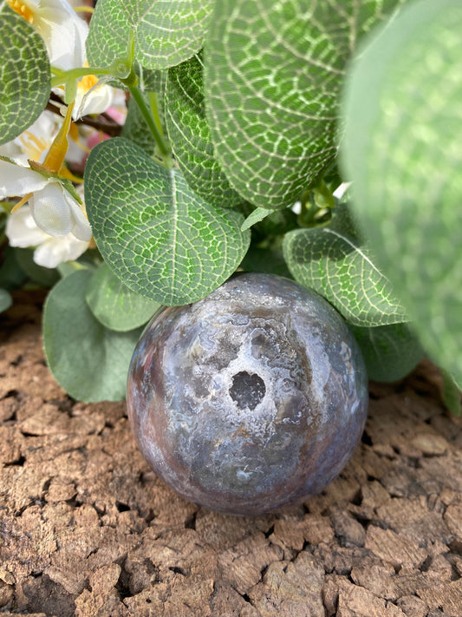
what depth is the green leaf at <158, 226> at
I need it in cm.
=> It's 20.7 centimetres away.
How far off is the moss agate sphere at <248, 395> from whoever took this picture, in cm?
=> 19.3 centimetres.
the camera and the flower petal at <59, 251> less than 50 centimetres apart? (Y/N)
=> Y.
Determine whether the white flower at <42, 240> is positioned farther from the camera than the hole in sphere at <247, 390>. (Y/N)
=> Y.
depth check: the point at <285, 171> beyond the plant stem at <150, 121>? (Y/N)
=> N.
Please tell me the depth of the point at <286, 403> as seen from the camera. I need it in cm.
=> 19.3 centimetres.
